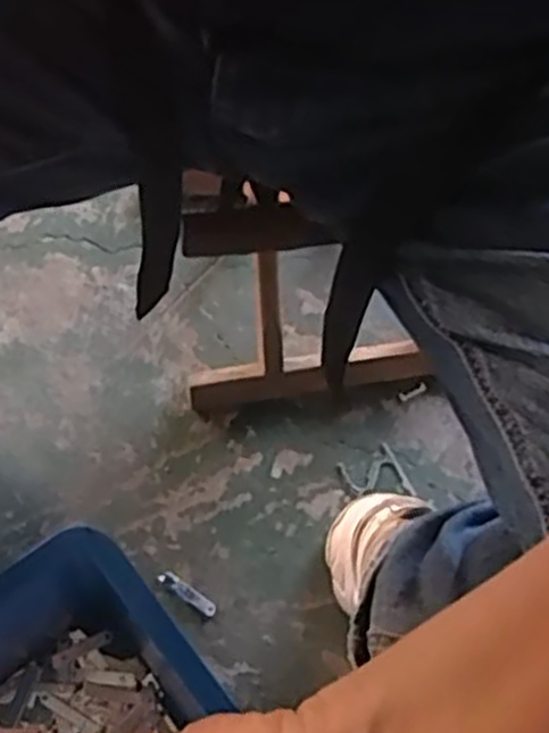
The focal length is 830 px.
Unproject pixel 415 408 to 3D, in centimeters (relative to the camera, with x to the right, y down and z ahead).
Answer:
(12.1, 3.8, 75.7)

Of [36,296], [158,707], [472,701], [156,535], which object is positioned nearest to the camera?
[472,701]

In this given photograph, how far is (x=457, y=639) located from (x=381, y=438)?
540 mm

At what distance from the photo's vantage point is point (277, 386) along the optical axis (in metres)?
0.726

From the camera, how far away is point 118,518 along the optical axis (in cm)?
67.9

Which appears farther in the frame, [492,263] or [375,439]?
[375,439]

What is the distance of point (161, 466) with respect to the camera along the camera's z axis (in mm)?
705

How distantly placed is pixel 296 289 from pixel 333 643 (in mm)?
321

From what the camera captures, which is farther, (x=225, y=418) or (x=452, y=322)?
(x=225, y=418)

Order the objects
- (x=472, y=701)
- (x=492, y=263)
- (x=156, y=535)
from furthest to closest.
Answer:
(x=156, y=535)
(x=492, y=263)
(x=472, y=701)

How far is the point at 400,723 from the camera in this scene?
0.192m

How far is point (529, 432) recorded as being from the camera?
0.336 m

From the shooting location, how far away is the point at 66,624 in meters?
0.630

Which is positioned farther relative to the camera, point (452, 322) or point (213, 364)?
point (213, 364)

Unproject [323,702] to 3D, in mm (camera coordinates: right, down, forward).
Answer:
(11, 82, 204)

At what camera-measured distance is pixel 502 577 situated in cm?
22.1

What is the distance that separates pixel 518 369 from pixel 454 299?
4.5cm

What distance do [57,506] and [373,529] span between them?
25.8cm

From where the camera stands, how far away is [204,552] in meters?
0.681

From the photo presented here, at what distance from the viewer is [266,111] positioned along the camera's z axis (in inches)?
15.06

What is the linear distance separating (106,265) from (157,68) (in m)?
0.379

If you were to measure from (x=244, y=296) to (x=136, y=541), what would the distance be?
250 mm

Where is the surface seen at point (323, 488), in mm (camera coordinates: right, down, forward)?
(39, 105, 720)
